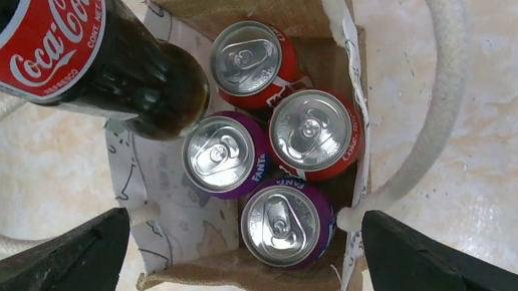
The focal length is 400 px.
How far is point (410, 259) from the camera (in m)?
0.10
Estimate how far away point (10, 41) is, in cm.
12.1
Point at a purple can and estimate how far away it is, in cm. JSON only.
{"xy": [226, 158], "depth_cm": 27.6}
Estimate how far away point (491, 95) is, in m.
0.33
